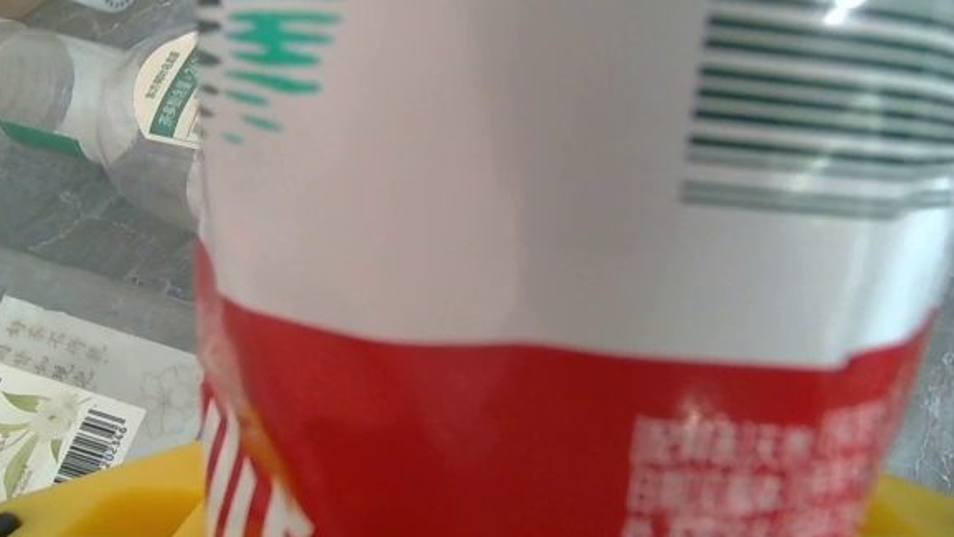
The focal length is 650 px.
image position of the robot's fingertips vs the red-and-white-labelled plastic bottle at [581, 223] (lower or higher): Lower.
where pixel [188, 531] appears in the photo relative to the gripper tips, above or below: Below.
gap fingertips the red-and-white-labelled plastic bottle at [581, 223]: 58 millimetres.
